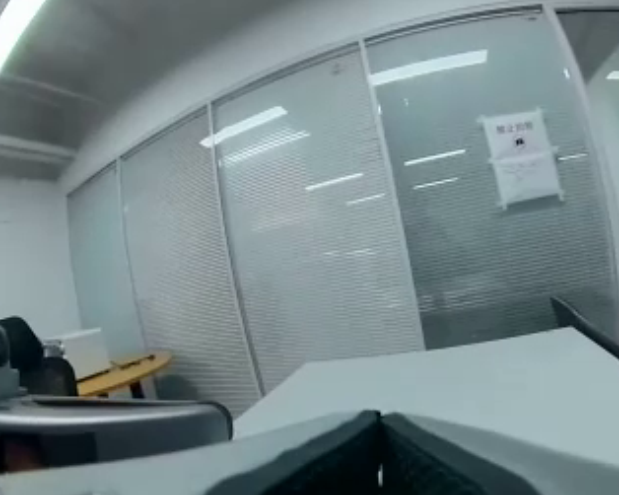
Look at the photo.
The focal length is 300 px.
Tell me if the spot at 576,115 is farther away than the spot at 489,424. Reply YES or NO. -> YES
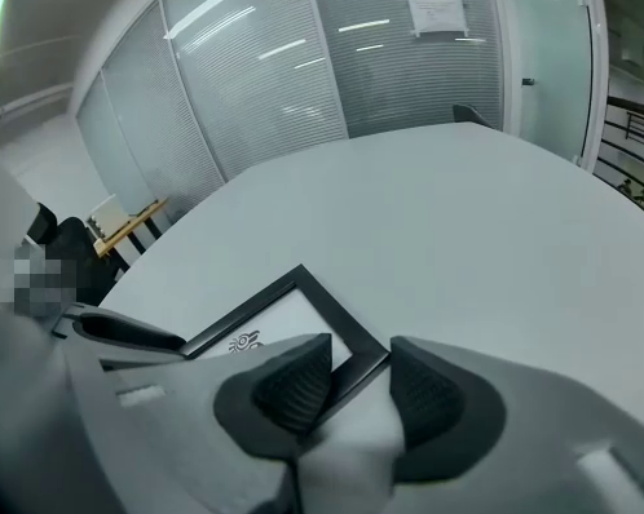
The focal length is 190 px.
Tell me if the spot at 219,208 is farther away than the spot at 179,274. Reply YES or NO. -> YES
